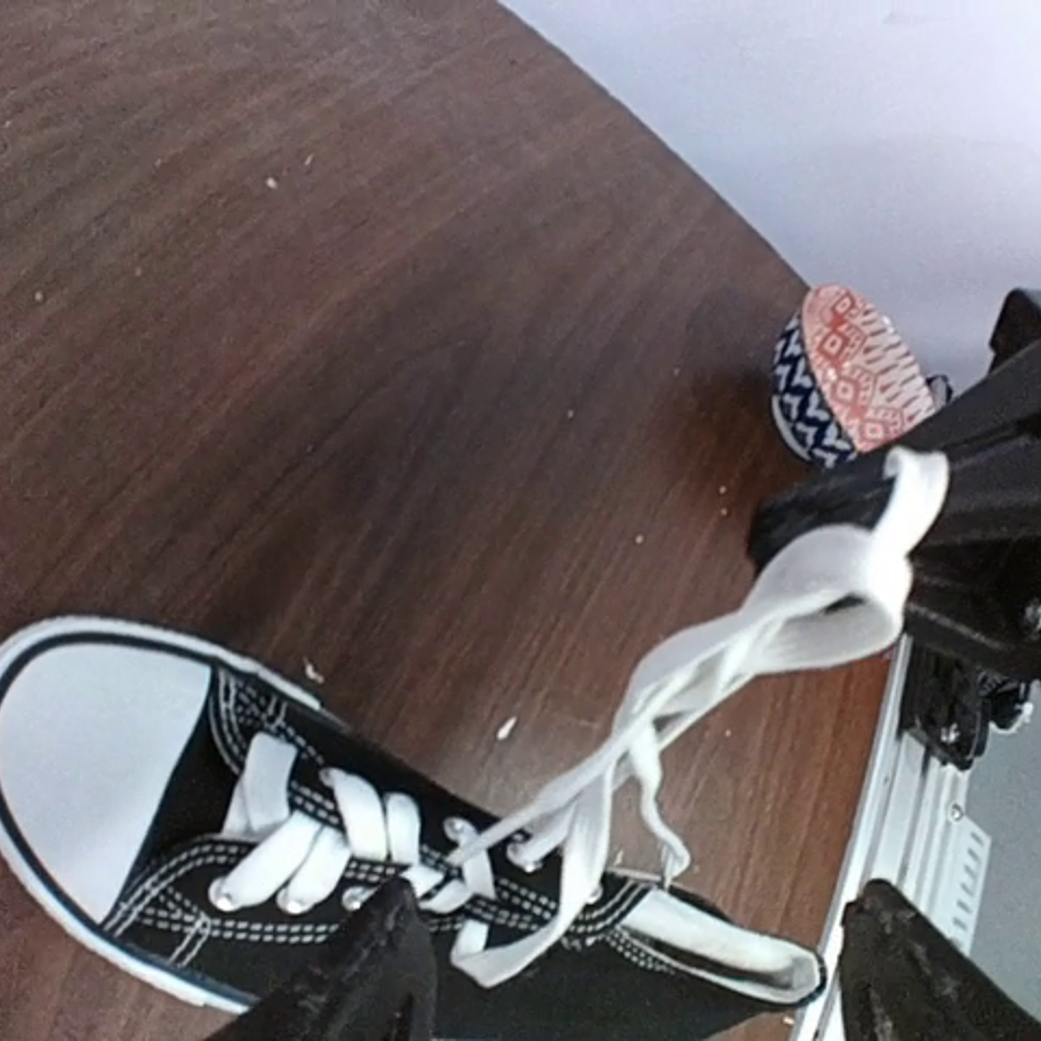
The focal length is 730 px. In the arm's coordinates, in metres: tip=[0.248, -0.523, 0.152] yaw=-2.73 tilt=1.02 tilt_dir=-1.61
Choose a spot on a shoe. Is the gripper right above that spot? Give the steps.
Shoe: pixel (174, 801)
Spot straight below the gripper: (372, 881)
Gap right in the image ≈ -0.062 m
Gap up in the image ≈ 0.013 m
Image right, in the arm's axes = (cos(yaw), sin(yaw)) = (cos(-2.73), sin(-2.73)) = (-0.916, -0.400)
Image up, in the arm's axes = (-sin(yaw), cos(yaw)) = (0.400, -0.916)
Move = gap right × image right + gap up × image up = -0.062 × (-0.916, -0.400) + 0.013 × (0.400, -0.916) = (0.062, 0.013) m
Target = tip + move = (0.248, -0.523) + (0.062, 0.013) = (0.310, -0.510) m
Length of the move = √(0.062² + 0.013²) = 0.063 m
Lined up (within 0.02 m)? 0.063 ≥ 0.02, so no
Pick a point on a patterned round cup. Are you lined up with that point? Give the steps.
Patterned round cup: pixel (825, 410)
Spot straight below the gripper: (372, 881)
Gap right in the image ≈ 0.164 m
Gap up in the image ≈ 0.205 m
Image right, in the arm's axes = (cos(yaw), sin(yaw)) = (cos(-2.73), sin(-2.73)) = (-0.916, -0.400)
Image up, in the arm's axes = (-sin(yaw), cos(yaw)) = (0.400, -0.916)
Move = gap right × image right + gap up × image up = 0.164 × (-0.916, -0.400) + 0.205 × (0.400, -0.916) = (-0.068, -0.253) m
Target = tip + move = (0.248, -0.523) + (-0.068, -0.253) = (0.180, -0.776) m
Length of the move = √((-0.068)² + (-0.253)²) = 0.262 m
Lined up (within 0.02 m)? 0.262 ≥ 0.02, so no
